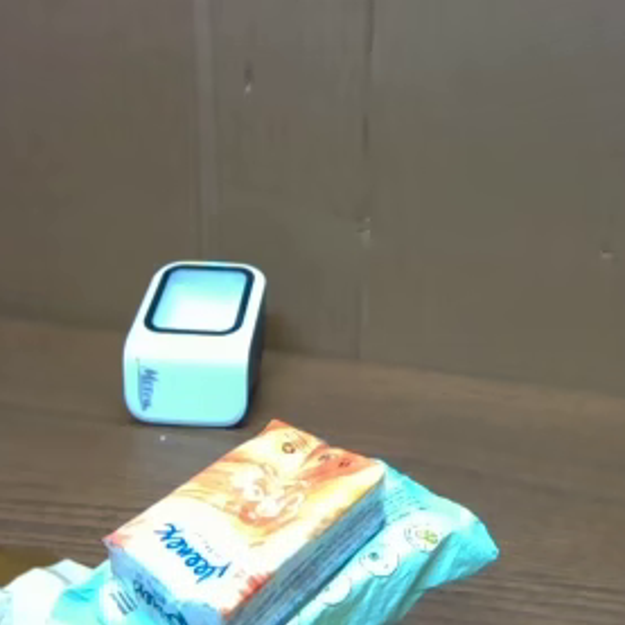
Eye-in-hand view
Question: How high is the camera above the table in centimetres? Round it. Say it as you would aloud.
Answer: Twenty-six centimetres

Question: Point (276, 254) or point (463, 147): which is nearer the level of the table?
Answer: Point (276, 254)

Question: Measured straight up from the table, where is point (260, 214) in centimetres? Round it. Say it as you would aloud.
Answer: Twelve centimetres

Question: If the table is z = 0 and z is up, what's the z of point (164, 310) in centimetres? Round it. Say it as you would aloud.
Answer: Seven centimetres

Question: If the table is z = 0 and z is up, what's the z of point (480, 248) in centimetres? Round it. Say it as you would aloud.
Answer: Eleven centimetres

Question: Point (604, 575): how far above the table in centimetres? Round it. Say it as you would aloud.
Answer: Zero centimetres

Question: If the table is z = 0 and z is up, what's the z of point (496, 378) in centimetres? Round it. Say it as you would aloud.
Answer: Zero centimetres

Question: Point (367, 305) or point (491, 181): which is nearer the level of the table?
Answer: Point (367, 305)

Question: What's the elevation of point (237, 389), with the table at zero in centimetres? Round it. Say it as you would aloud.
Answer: Three centimetres

